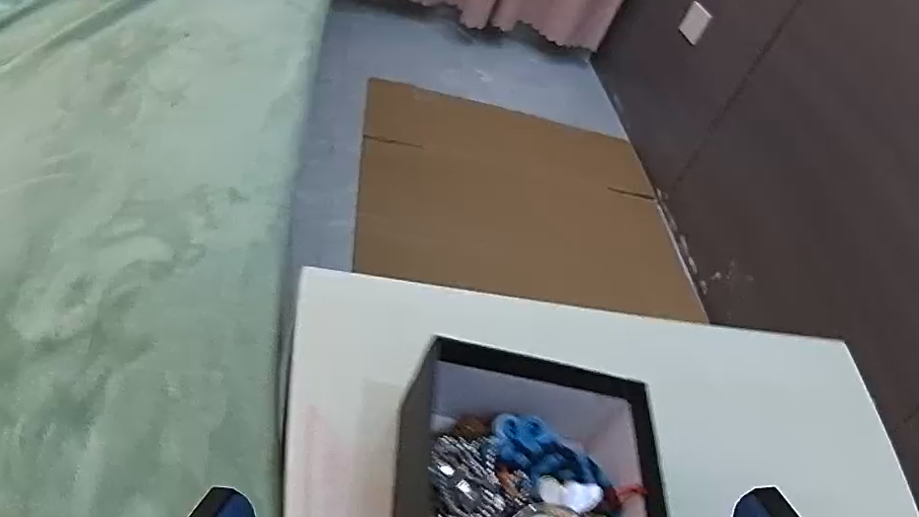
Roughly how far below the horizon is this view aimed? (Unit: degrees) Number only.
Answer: 42
